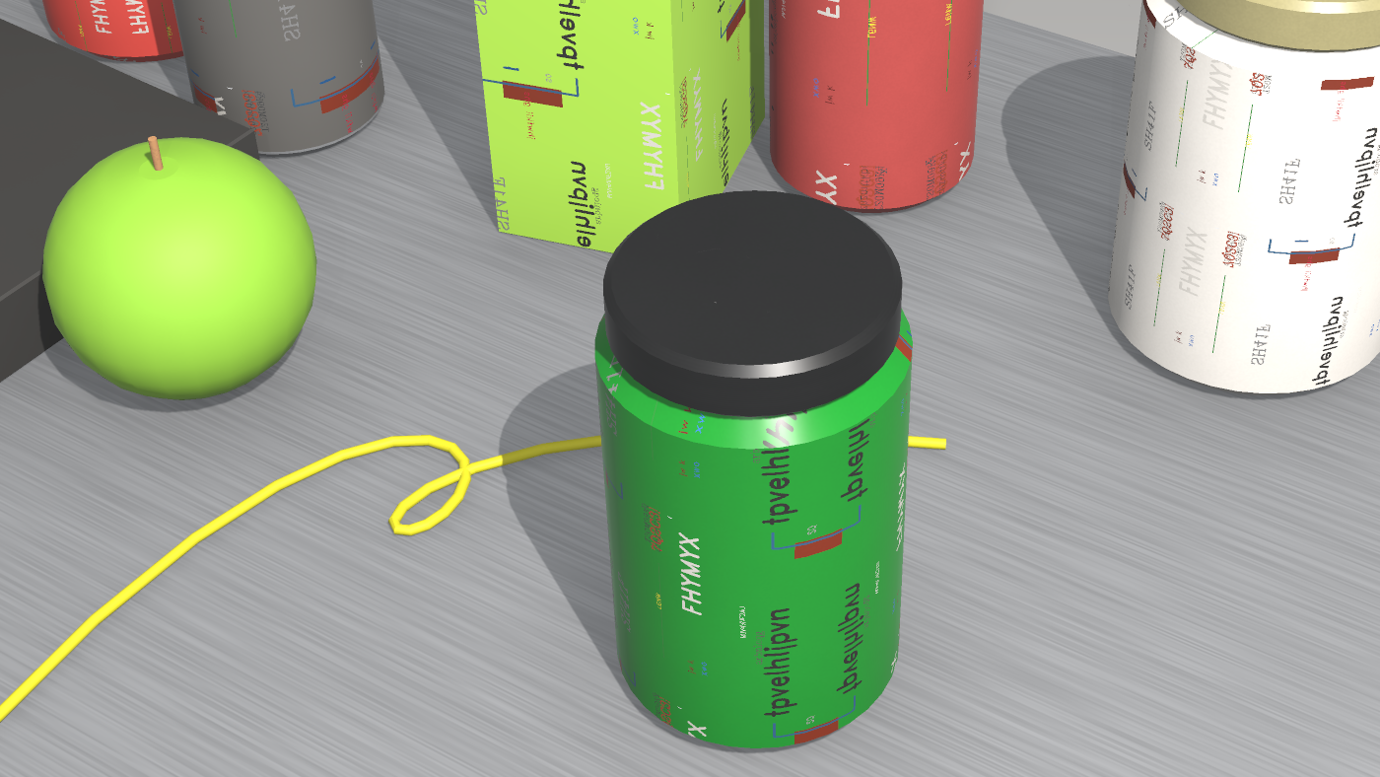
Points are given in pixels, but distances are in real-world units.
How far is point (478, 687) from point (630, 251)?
0.448 feet

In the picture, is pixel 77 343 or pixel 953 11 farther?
pixel 953 11

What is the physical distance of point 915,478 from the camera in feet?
2.111

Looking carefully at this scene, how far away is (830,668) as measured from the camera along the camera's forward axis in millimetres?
549

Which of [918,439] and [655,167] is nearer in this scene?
[918,439]

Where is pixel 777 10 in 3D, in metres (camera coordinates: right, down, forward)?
(0.027, -0.119, 0.707)

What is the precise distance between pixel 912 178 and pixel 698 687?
23.3 centimetres

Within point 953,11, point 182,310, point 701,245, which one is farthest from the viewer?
point 953,11

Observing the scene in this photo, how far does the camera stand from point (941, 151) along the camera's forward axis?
724mm

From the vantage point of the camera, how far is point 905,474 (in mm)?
540

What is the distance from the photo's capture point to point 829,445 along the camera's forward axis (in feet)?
1.642

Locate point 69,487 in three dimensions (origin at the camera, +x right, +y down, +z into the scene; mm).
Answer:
(-179, 29, 651)

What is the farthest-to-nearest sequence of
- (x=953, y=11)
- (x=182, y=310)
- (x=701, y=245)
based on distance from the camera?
(x=953, y=11) → (x=182, y=310) → (x=701, y=245)

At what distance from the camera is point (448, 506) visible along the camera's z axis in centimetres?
63.6

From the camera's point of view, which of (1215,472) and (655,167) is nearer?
(1215,472)

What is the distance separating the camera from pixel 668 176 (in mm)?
698

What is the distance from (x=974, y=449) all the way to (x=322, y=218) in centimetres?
23.6

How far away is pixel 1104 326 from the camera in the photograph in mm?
692

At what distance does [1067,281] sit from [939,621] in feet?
0.504

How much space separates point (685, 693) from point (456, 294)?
203 mm

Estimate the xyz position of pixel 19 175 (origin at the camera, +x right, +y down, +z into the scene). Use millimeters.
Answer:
(-215, -68, 722)

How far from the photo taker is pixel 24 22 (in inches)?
33.29

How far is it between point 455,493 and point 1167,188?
0.218m
